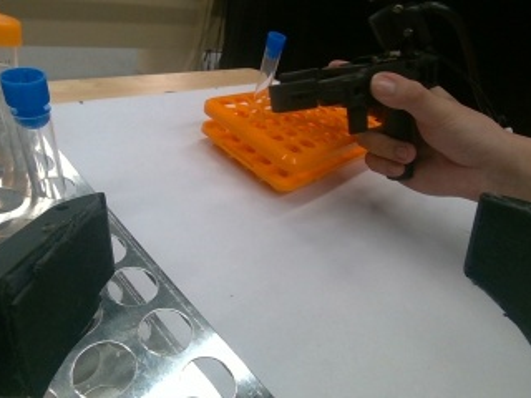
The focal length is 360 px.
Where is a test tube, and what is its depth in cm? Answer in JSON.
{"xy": [24, 80], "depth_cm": 14.0}
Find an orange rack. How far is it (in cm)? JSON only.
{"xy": [292, 145], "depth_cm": 33.4}
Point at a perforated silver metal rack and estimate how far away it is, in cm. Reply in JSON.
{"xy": [151, 352], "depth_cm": 12.1}
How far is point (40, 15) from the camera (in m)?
1.34
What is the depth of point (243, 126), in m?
0.34
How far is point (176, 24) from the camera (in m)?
1.70
